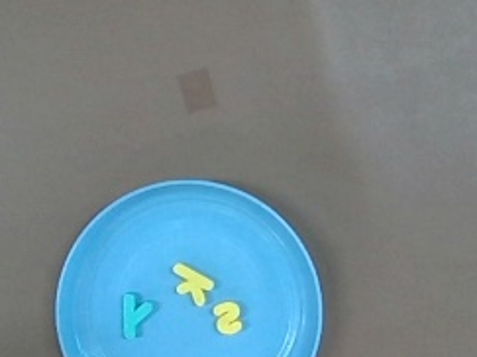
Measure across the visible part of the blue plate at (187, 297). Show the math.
True span ≈ 19.8 cm
Edges: (55, 311), (320, 311)
Apparent span = 320 - 55 = 265 px
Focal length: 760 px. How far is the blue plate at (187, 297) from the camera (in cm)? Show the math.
Depth = focal length × true span / apparent span = 760 × 19.8 / 265 = 56.8 cm
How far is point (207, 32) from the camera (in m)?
0.579
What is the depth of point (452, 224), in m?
0.581
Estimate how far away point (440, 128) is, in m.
0.579
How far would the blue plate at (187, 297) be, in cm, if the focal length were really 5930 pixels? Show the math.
Depth = focal length × true span / apparent span = 5930 × 19.8 / 265 = 443.1 cm
